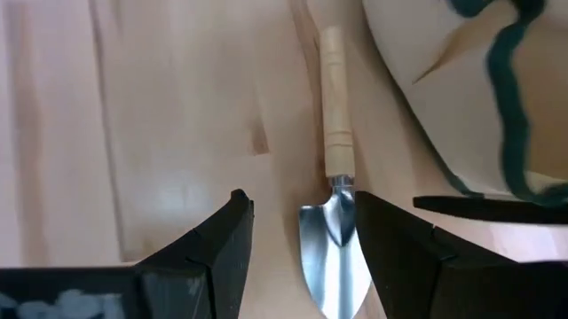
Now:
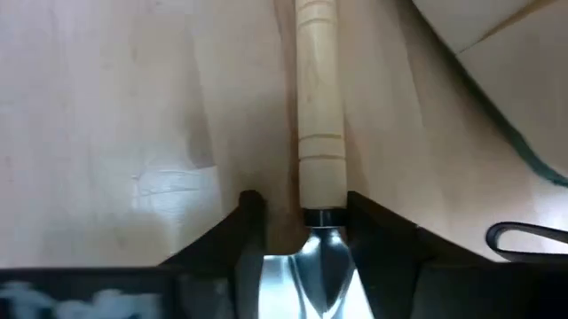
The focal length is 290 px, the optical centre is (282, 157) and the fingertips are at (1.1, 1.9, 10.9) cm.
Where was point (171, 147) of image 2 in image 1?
[240, 142]
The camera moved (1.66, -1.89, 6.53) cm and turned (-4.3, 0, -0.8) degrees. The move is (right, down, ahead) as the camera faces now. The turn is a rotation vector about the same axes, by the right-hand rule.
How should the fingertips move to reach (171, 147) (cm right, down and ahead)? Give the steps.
Match in image 1: (240, 142)
Lens distortion: small
Corrected for the turn = (240, 142) rotated by (4.3, 0, 0.8) degrees = (240, 119)
Shift in x = 240 - 171 = 69 px
Pixels from centre = 240 - 282 = -42 px
Depth = (focal length * move right - pixels from centre * move ahead) / shift = (290 * 1.66 - (-42) * 6.53) / 69 = (481.4 - (-274.26)) / 69 = 755.66 / 69 = 11.0 cm
Right of the camera = (x - centre x) * depth / focal length = (171 - 282) * 11.0 / 290 = -4.2 cm
Down from the camera = (y - centre y) * depth / focal length = (147 - 157) * 11.0 / 290 = -0.4 cm
Offset = (right, down, depth) - fingertips = (-4.2, -0.4, 11.0) - (1.1, 1.9, 10.9) = (-5.3, -2.3, 0.1) cm
If I closed now, would that point be between the fingertips? no
